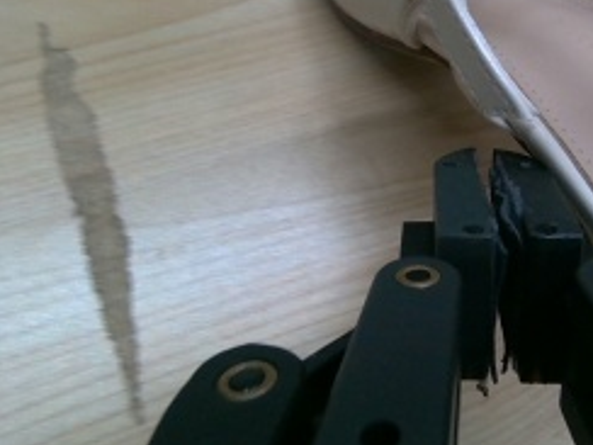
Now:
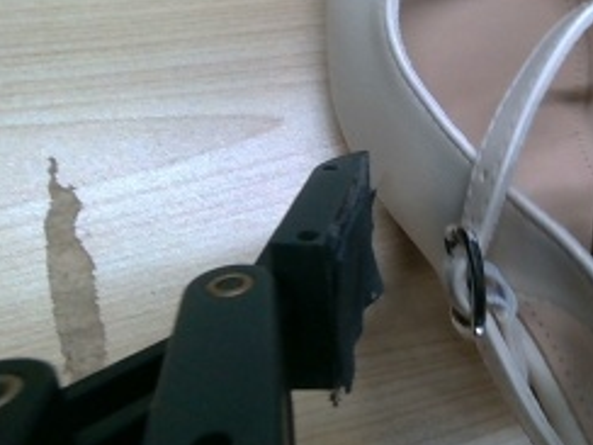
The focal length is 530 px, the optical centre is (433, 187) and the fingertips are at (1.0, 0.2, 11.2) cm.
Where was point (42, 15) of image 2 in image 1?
out of view
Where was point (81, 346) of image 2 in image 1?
[90, 191]
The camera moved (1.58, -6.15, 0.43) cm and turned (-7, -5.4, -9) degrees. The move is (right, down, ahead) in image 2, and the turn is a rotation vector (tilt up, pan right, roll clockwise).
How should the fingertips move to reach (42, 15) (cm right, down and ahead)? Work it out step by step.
Match in image 1: out of view, so can't triangulate
Estimated depth ≈ 12.8 cm
Right of the camera ≈ -9.6 cm
Down from the camera ≈ -4.2 cm
Offset = (right, down, depth) - fingertips = (-9.6, -4.2, 12.8) - (1.0, 0.2, 11.2) = (-10.6, -4.4, 1.6) cm
Would the fingertips close on that exact spot? no
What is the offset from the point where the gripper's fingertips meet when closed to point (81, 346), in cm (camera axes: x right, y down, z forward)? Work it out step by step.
Match in image 1: (90, 191)
Lens distortion: small
Without the rotation = (90, 191) rotated by (7, 5.4, 9) degrees = (162, 80)
Shift in y = 80 - 346 = -266 px
Pixels from centre = 80 - 187 = -107 px
Depth = (focal length × move down - pixels from centre × move ahead) / shift = (530 × (-6.15) - (-107) × 0.43) / (-266) = (-3259.5 - (-46.01)) / (-266) = -3213.49 / (-266) = 12.1 cm
Right of the camera = (x - centre x) × depth / focal length = (81 - 433) × 12.1 / 530 = -8.0 cm
Down from the camera = (y - centre y) × depth / focal length = (346 - 187) × 12.1 / 530 = 3.6 cm
Offset = (right, down, depth) - fingertips = (-8.0, 3.6, 12.1) - (1.0, 0.2, 11.2) = (-9.0, 3.4, 0.9) cm
Would the fingertips close on that exact spot? no
